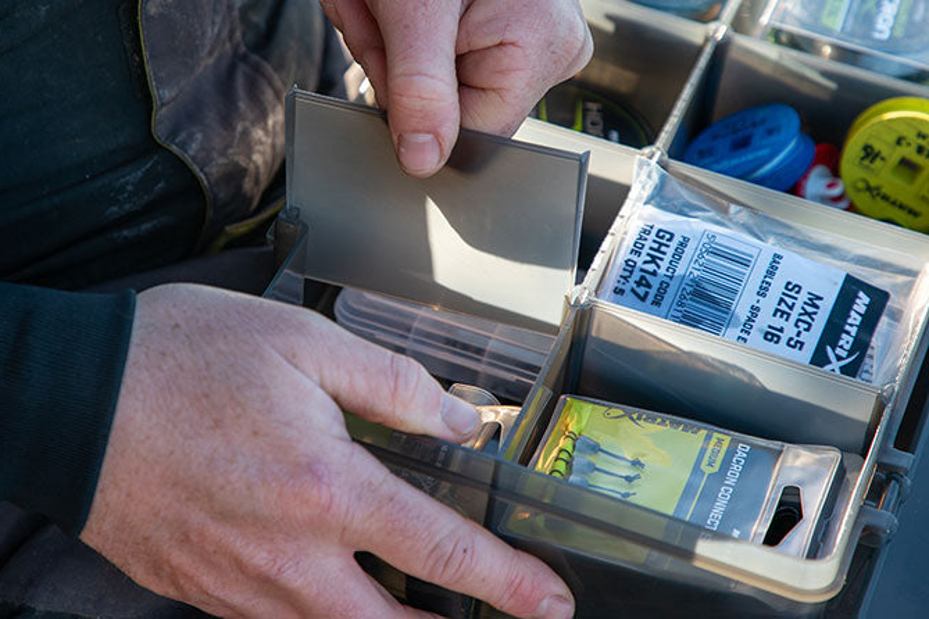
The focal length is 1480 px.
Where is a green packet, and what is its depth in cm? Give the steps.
Pixel: (695, 471)
Opposite edges: (547, 435), (831, 507)
Size in pixels = √((831 − 547)² + (507 − 435)²) = 293 px
Physical size ≈ 6.9 cm
Depth = focal length × physical size / size in pixels = 1480 × 6.9 / 293 = 34.9 cm
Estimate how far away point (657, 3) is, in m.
0.508
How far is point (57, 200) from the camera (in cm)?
40.1
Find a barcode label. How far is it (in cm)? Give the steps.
Pixel: (745, 292)
Opposite edges: (617, 250), (872, 333)
Size in pixels = √((872 − 617)² + (333 − 250)²) = 268 px
Physical size ≈ 7.1 cm
Depth = focal length × physical size / size in pixels = 1480 × 7.1 / 268 = 39.2 cm
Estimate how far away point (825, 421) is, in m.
0.363
